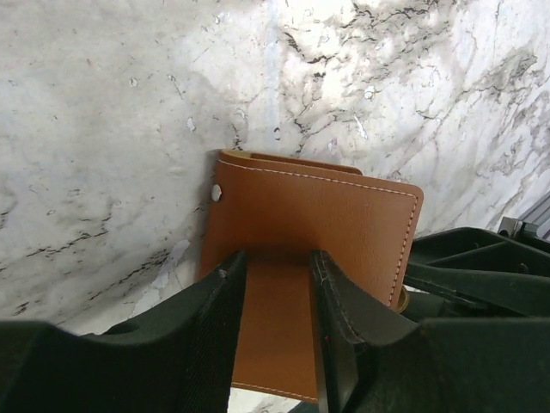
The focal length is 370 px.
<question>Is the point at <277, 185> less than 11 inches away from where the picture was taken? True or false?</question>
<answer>true</answer>
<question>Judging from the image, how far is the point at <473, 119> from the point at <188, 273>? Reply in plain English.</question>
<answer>The real-world distance between the point at <473, 119> and the point at <188, 273> is approximately 9.5 inches.</answer>
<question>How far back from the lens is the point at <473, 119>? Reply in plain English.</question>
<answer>In this image, the depth of the point at <473, 119> is roughly 10.9 inches.</answer>
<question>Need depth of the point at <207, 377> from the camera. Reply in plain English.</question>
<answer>The z-distance from the camera to the point at <207, 377> is 3.2 inches.</answer>
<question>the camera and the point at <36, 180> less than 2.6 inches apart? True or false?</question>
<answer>false</answer>
